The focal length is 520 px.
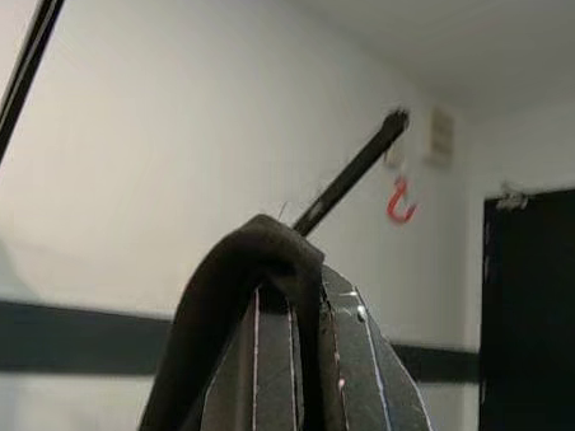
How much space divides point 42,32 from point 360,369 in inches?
29.87

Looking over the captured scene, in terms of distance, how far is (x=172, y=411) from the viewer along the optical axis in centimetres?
9.9

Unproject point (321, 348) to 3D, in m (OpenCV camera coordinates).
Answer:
(0.005, 0.019, 0.076)

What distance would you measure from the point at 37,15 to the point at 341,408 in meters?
0.77

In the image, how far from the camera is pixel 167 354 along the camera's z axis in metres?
0.11

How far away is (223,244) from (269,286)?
0.070ft

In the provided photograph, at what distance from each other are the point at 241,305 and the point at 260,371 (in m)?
0.03

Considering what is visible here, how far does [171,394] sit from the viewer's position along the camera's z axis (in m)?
0.10

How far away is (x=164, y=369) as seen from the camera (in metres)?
0.11

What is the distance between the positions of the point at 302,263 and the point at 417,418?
33 millimetres

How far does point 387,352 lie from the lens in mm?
76

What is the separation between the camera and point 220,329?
98 millimetres

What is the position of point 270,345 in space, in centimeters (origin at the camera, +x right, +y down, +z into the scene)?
(-0.3, 1.9, 7.4)

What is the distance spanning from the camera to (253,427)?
6.4 cm

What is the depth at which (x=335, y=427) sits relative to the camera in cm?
6.5

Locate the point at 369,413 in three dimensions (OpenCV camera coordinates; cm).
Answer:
(1.0, 2.5, 6.5)

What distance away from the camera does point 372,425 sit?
64 millimetres
